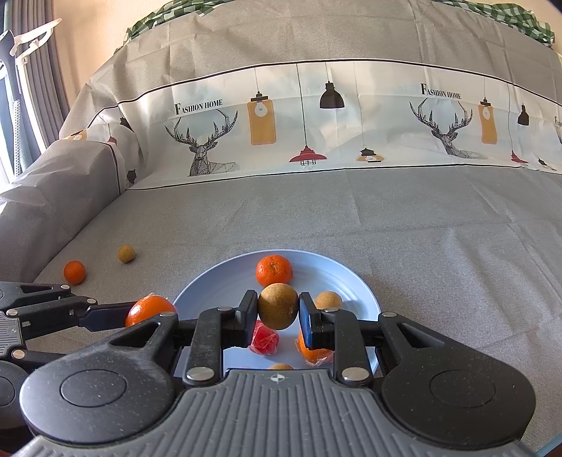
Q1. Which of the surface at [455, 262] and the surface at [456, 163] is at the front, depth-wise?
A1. the surface at [455, 262]

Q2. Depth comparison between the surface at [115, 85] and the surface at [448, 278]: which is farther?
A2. the surface at [115, 85]

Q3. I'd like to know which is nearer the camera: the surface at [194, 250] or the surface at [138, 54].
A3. the surface at [194, 250]

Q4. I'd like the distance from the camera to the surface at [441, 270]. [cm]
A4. approximately 26.8 cm

